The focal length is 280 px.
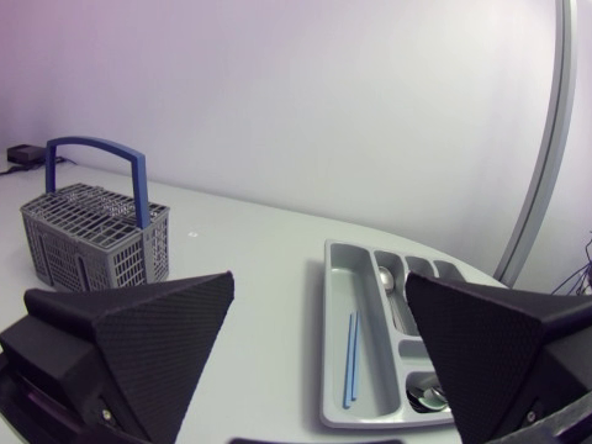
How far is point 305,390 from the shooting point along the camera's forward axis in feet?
0.912

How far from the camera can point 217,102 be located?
2.400ft

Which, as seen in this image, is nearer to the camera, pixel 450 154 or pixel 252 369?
pixel 252 369

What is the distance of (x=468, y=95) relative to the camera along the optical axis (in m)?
0.647

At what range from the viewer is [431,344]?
0.255 ft

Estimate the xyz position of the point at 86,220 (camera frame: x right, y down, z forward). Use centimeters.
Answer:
(-27.2, 0.2, 28.9)

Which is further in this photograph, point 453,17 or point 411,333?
point 453,17

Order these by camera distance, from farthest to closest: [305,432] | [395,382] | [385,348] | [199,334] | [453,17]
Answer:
1. [453,17]
2. [385,348]
3. [395,382]
4. [305,432]
5. [199,334]

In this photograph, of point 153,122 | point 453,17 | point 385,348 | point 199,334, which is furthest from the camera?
point 153,122

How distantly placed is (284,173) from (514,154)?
0.749 metres

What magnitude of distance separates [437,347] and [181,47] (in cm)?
90.8

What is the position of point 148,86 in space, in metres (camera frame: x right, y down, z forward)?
(-0.477, -0.414, 0.725)

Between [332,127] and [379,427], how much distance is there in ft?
2.276

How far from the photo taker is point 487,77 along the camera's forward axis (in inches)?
24.16

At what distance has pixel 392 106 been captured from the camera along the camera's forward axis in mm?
691

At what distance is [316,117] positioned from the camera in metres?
0.725

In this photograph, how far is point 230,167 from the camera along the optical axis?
79.8 cm

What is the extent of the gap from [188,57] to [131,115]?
271mm

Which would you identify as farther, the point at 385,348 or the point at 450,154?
the point at 450,154

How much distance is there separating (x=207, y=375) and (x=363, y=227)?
0.611m

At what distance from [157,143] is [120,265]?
0.636 meters

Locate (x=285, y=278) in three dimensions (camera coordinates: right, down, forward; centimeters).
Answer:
(-1.9, 9.9, 48.9)

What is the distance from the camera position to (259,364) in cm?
30.4
